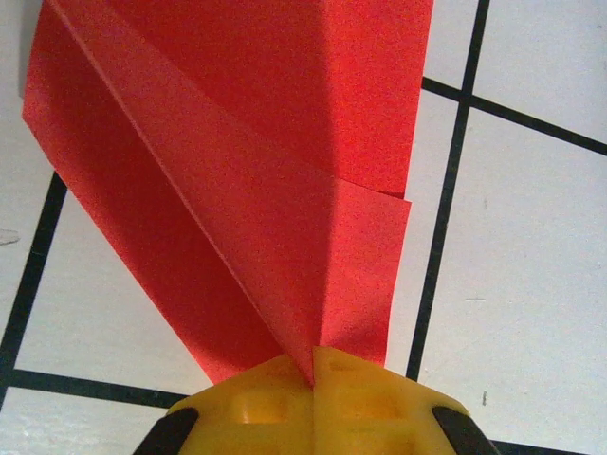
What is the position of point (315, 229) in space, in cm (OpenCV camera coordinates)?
(0.3, 0.0, 9.9)

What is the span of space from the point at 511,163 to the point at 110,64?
116 millimetres

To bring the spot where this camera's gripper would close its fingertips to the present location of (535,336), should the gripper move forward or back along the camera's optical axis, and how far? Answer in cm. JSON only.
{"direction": "forward", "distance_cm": 2.2}

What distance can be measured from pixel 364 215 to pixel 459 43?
6.3 centimetres

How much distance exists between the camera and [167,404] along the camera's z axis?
9.0 cm

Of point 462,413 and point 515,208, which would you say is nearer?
point 462,413

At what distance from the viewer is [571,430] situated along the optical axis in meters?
0.116

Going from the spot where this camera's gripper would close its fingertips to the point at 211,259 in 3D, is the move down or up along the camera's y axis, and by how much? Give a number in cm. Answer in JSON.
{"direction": "up", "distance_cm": 2.7}

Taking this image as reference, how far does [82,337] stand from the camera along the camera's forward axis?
8.7cm

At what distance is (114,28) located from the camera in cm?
9.0

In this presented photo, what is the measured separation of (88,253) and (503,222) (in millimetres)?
115

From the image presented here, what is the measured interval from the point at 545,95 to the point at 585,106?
0.016 m

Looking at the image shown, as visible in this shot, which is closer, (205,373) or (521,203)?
(205,373)

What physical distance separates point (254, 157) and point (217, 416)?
2.39 inches

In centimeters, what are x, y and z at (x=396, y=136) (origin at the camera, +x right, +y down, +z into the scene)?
(2.7, -2.7, 10.7)

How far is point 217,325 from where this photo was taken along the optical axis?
93 millimetres

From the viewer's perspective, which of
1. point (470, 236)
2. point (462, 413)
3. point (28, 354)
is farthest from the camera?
point (470, 236)

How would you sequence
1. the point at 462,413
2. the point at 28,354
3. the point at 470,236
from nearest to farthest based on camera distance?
the point at 462,413
the point at 28,354
the point at 470,236

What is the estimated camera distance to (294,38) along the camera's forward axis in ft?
0.330

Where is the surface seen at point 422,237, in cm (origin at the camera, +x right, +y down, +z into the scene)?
(3.4, 0.2, 10.8)

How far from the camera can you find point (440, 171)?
11.0cm

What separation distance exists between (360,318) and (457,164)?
0.054 metres

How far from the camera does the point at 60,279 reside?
0.284ft

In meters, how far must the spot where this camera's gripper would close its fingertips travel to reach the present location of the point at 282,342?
0.010

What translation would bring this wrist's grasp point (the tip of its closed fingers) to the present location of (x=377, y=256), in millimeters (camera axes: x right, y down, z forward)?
(19, -28, 10)

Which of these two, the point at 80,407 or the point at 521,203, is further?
the point at 521,203

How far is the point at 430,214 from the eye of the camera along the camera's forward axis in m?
0.109
